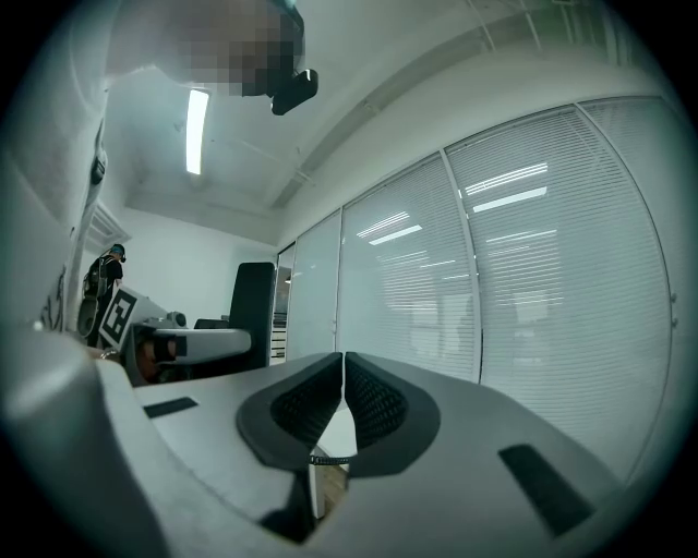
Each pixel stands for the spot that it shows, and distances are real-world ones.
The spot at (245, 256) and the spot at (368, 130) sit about 2.92 m from each other.
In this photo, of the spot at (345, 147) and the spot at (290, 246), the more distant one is the spot at (290, 246).
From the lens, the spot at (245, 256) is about 2.88 m away.
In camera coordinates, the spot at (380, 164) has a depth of 1.33 m.
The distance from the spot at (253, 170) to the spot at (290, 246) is 1.55 m.
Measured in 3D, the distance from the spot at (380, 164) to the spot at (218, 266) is 3.05 m.
